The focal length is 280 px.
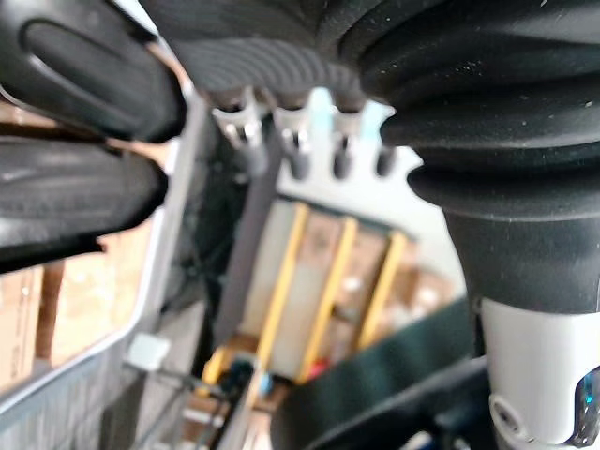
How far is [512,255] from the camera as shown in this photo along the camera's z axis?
0.07m

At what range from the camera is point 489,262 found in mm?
69

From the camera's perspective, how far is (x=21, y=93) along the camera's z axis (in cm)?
26.5

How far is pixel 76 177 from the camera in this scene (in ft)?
1.11

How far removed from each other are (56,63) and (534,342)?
1.369 ft

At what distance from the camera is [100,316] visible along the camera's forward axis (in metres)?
0.47

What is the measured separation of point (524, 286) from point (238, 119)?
12.3 centimetres

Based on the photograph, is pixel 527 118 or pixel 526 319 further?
pixel 526 319

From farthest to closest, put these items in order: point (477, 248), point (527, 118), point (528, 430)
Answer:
1. point (528, 430)
2. point (477, 248)
3. point (527, 118)

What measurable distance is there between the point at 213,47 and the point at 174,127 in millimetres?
477

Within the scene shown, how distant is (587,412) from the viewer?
0.09 metres

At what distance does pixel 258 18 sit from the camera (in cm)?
7.3

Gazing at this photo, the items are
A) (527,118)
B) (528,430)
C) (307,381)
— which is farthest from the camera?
(307,381)

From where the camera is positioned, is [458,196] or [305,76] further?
[305,76]

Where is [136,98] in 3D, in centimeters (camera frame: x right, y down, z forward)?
(-24.2, -18.8, 39.9)

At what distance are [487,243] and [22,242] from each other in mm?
412

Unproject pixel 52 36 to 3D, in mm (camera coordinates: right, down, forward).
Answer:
(-240, -184, 260)

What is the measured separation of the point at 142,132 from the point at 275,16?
452 millimetres

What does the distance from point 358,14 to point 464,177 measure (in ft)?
0.14

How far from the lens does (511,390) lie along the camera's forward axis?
96mm

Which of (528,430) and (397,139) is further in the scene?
(528,430)

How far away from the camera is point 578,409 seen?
8.5cm

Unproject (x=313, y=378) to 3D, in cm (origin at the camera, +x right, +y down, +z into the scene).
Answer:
(0.4, 10.3, 20.0)
